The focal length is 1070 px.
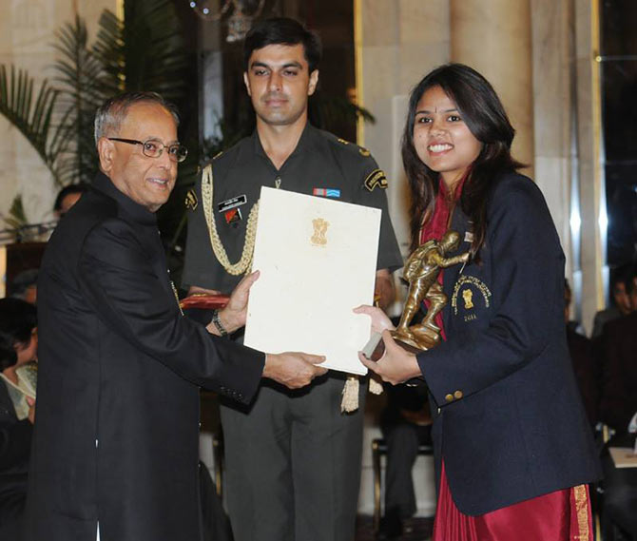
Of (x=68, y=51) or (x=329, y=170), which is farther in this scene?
(x=68, y=51)

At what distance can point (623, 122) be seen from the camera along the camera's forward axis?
8609 mm

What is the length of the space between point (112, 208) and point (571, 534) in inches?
66.6

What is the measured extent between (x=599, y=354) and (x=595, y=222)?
7.79 ft

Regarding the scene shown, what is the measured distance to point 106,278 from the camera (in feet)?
10.5

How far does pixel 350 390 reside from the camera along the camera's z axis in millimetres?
3998

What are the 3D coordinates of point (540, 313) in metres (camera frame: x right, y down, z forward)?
(0.63, 0.12, 3.03)

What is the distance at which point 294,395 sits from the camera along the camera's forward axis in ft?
13.6

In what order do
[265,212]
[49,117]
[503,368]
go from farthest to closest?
[49,117], [265,212], [503,368]

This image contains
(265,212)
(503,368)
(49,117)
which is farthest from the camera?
(49,117)

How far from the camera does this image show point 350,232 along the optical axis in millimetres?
3688

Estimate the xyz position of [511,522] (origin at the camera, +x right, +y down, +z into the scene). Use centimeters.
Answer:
(56, 72, 308)

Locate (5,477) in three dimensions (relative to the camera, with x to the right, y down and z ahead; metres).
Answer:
(-1.36, 0.90, 4.68)

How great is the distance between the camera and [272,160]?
432 centimetres

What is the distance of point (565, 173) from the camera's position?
8281mm

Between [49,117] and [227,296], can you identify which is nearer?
[227,296]

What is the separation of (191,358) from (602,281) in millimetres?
5895

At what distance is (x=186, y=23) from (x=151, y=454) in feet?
19.1

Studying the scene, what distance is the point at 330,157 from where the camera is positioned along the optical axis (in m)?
4.33

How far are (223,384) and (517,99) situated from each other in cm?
450

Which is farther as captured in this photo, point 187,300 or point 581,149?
point 581,149

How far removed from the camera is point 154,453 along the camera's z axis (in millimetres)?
3246

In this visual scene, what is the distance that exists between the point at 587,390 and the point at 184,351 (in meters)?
3.81
